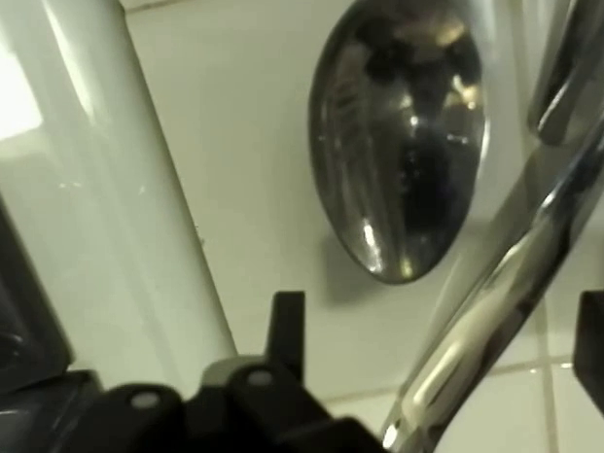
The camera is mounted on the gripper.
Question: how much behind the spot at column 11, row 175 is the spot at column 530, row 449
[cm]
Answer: roughly 3.2 cm

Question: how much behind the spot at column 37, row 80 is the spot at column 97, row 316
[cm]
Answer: roughly 3.0 cm

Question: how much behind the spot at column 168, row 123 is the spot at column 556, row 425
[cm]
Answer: roughly 4.0 cm

